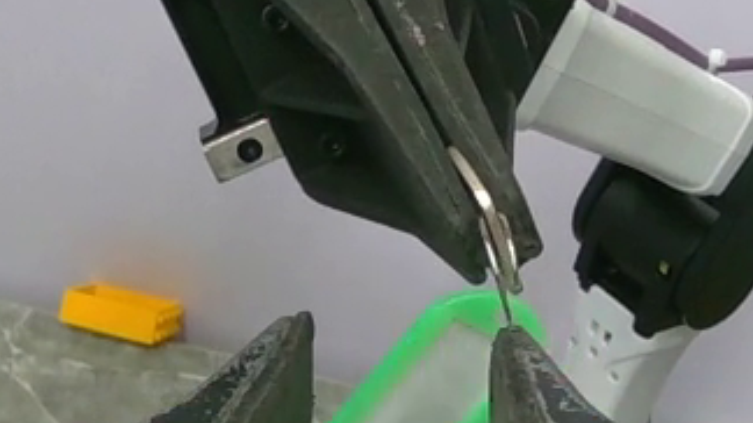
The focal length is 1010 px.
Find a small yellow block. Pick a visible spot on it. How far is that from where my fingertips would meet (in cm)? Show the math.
Where the fingertips would meet: at (400, 340), depth ≈ 14.9 cm
Small yellow block: at (112, 310), depth ≈ 97.9 cm
Forward = object depth − fingertip depth = 97.9 − 14.9 = 83.0 cm
Right of the fingertips ≈ -31.5 cm
Down from the fingertips ≈ 6.8 cm
Straight-line distance = √(forward² + right² + down²) = √(83.0² + (-31.5)² + 6.8²) = 89.0 cm
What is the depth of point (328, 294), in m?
0.983
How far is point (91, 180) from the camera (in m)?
0.964
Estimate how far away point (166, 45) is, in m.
0.880
